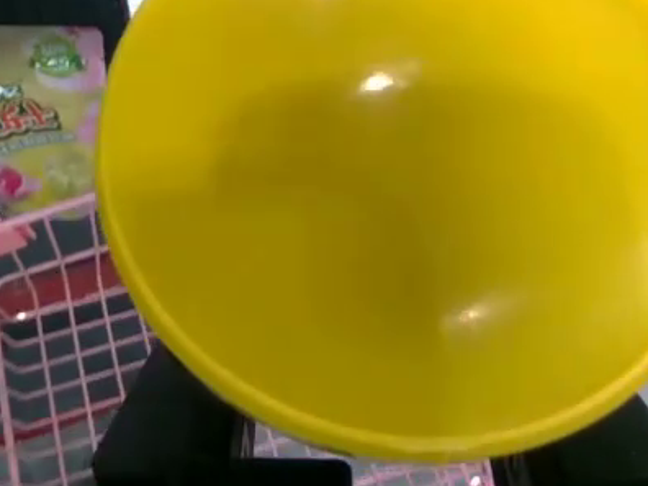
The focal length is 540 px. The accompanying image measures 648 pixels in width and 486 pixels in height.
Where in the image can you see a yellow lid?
[408, 193]

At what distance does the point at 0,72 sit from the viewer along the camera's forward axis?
0.433m

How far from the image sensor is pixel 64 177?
0.525 meters

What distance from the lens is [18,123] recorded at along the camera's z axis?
46.4 cm

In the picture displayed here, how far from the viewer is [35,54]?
433 millimetres

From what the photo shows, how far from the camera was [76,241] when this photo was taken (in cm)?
56.8

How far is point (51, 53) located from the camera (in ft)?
1.426
